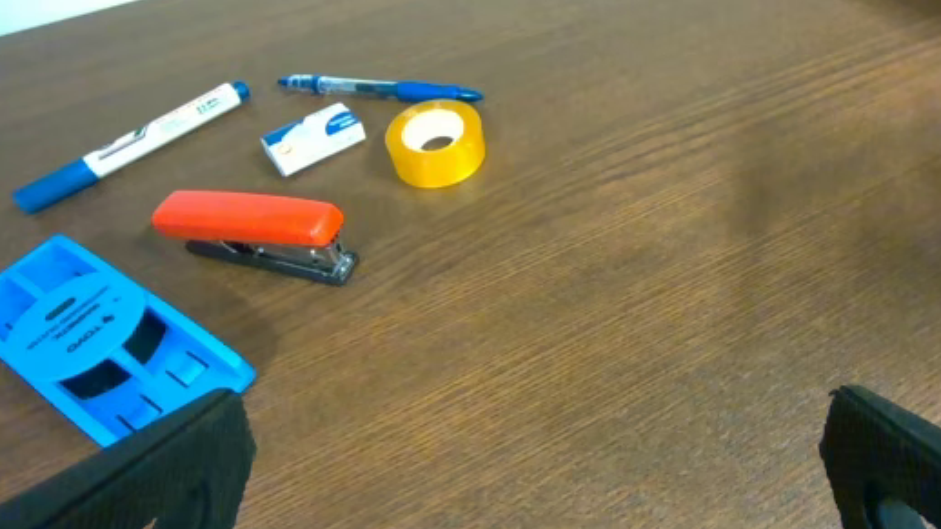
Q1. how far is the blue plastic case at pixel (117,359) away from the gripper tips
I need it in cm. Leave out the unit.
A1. 22.1

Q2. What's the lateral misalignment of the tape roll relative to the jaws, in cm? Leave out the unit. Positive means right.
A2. -5.9

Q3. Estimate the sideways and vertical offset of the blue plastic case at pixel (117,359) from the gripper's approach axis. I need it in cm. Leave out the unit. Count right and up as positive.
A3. [-17.0, -8.5]

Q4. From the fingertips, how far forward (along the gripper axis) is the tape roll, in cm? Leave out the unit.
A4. 23.9

